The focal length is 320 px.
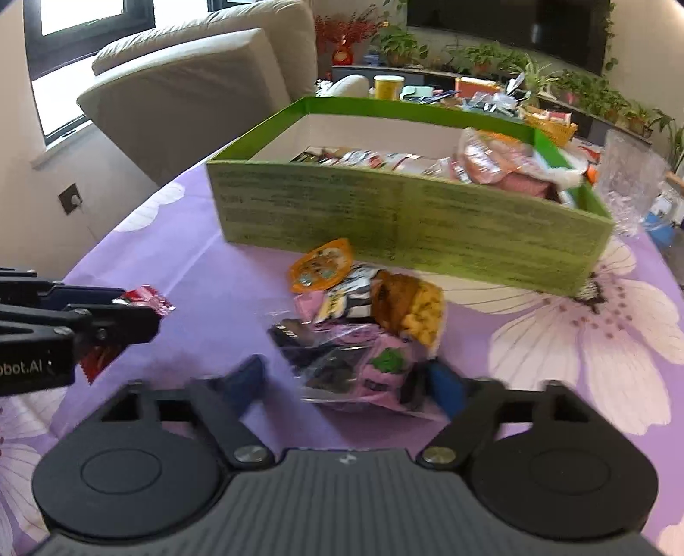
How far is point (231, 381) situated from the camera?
4.06 inches

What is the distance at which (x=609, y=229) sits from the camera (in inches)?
5.74

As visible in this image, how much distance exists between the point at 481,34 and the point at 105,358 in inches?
102.45

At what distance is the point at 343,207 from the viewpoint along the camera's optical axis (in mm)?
192

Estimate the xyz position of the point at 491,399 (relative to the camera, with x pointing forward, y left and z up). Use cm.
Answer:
(7.8, -4.2, -3.4)

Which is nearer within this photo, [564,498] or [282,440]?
[564,498]

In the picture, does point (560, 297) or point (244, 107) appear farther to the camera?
point (244, 107)

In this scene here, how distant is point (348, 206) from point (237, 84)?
45.5 cm

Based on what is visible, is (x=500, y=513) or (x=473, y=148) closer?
(x=500, y=513)

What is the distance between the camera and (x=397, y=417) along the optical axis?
136 mm

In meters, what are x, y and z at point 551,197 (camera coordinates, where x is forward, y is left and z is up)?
(0.172, -0.136, 0.054)

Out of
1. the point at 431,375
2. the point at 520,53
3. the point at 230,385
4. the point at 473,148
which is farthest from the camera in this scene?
the point at 520,53

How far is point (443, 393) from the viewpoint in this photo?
10.7 cm

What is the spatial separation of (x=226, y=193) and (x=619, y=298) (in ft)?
1.02

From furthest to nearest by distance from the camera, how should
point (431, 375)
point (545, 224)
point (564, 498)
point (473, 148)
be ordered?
point (473, 148) → point (545, 224) → point (431, 375) → point (564, 498)

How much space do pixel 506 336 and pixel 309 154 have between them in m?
0.23

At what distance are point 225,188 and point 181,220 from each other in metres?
0.09

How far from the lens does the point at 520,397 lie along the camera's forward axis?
77 millimetres

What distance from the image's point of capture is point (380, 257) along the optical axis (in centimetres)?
21.2

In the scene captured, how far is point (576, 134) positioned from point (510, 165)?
8.178 ft

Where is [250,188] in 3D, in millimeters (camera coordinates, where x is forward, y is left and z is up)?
(198, 60, 59)

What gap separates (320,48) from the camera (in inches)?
77.76

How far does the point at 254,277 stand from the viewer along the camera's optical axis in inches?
8.19
